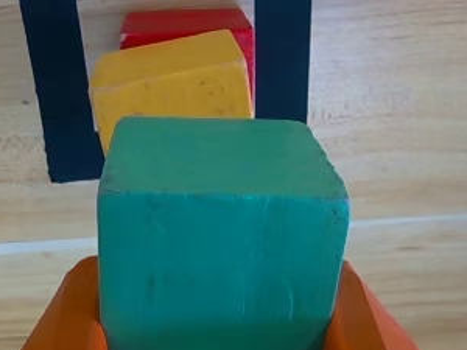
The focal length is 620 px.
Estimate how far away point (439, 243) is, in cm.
26.1
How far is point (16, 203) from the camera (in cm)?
25.2
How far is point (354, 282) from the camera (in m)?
0.12
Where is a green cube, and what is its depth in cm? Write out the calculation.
Location: (220, 251)
Endpoints: (99, 245), (345, 250)
Apparent size = √((345 − 99)² + (250 − 245)²) = 246 px
True size ≈ 4.0 cm
Distance from the camera = focal length × true size / apparent size = 620 × 4.0 / 246 = 10.1 cm
